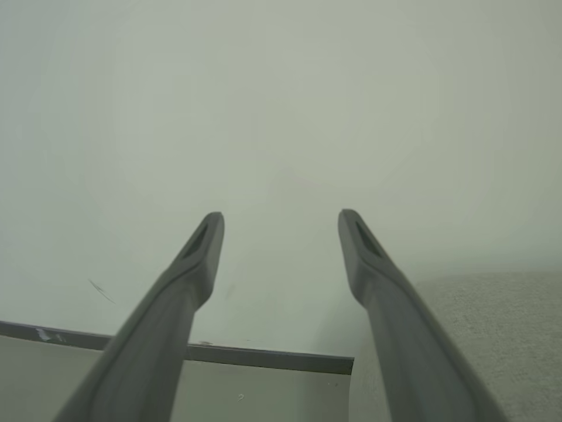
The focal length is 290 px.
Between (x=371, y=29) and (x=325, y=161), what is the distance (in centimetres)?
14.1

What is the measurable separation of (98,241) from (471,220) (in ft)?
1.78

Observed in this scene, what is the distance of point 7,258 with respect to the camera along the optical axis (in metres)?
0.51

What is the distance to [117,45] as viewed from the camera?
0.32 meters

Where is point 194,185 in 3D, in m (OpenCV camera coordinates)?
(-0.118, -0.035, 0.395)

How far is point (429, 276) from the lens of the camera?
418 mm

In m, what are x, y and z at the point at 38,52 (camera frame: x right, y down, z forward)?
(-0.297, -0.195, 0.333)

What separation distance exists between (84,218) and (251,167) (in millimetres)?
291

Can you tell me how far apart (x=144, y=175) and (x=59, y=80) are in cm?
15.4

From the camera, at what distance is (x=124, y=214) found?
432 millimetres

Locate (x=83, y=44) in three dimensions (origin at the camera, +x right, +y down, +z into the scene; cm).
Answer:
(-23.1, -19.5, 32.4)

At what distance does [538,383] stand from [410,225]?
0.22 meters

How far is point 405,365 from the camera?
6.2cm

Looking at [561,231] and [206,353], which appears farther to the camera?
[206,353]

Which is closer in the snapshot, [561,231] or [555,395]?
[555,395]

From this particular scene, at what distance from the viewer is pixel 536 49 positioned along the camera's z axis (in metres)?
0.28

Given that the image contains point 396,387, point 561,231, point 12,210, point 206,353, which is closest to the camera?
point 396,387

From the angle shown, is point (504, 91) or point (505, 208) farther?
point (505, 208)

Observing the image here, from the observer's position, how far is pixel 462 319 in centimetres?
23.6

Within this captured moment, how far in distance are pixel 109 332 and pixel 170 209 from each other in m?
0.35

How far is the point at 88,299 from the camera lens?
53.5cm

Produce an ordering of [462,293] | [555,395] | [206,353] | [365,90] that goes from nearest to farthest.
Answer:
[555,395] → [462,293] → [365,90] → [206,353]

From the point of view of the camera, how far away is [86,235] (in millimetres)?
461
